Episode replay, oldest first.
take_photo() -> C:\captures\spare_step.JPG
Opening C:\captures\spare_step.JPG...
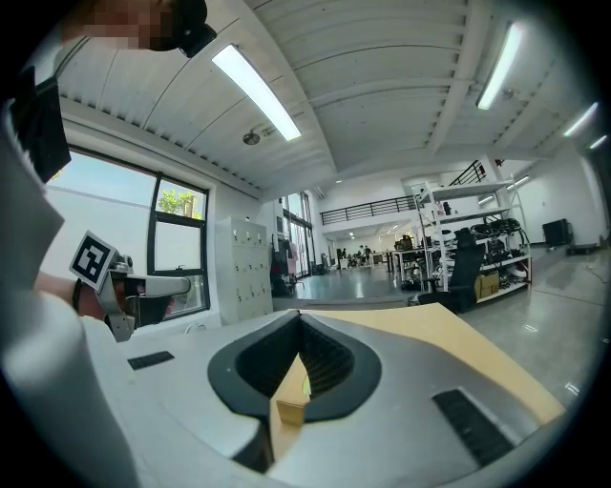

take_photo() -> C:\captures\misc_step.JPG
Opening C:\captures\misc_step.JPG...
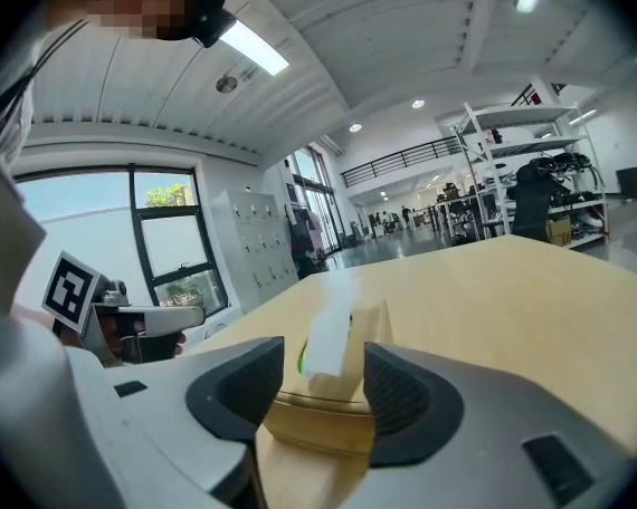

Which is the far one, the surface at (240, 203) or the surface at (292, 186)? The surface at (292, 186) is deeper.
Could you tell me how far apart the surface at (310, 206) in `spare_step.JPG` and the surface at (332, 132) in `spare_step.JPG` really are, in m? They're about 2.80 m apart.
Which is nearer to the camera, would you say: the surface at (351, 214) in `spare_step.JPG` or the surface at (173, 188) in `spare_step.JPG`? Should be the surface at (173, 188) in `spare_step.JPG`.
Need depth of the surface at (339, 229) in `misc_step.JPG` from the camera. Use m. 4.27 m.
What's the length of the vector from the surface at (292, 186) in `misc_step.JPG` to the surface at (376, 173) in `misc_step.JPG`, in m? roughly 2.03 m
